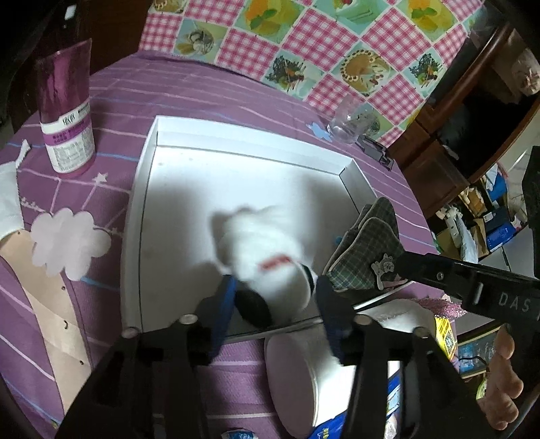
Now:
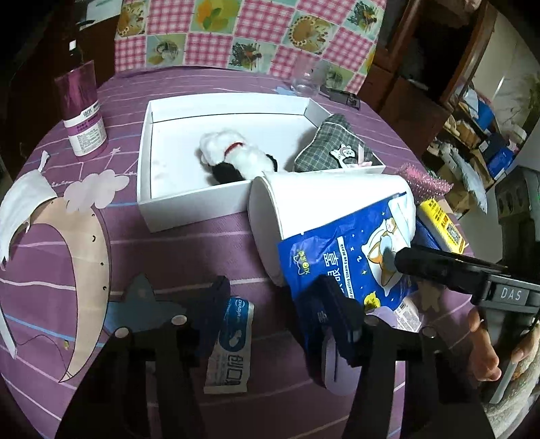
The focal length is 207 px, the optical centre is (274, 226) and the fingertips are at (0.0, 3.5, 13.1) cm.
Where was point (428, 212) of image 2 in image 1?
[435, 324]
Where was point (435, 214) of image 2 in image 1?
[440, 326]
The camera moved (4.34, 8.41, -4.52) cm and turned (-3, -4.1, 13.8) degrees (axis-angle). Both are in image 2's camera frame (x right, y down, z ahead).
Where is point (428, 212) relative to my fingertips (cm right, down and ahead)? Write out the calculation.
Match in image 1: (435, 324)
Lens distortion: too large to triangulate
Depth by eye ≈ 22.2 cm
Right of the camera ≈ 20.7 cm
Down from the camera ≈ -1.9 cm
From the fingertips = (right, down, depth) - fingertips = (20.7, -1.9, 22.2) - (0.0, 3.5, 13.1) = (20.7, -5.4, 9.1) cm
Would the fingertips close on that exact spot? no
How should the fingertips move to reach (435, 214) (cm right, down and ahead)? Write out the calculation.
Match in image 1: (440, 326)
Lens distortion: too large to triangulate
Depth by eye ≈ 22.4 cm
Right of the camera ≈ 22.4 cm
Down from the camera ≈ -1.6 cm
From the fingertips = (right, down, depth) - fingertips = (22.4, -1.6, 22.4) - (0.0, 3.5, 13.1) = (22.4, -5.1, 9.3) cm
Would the fingertips close on that exact spot? no
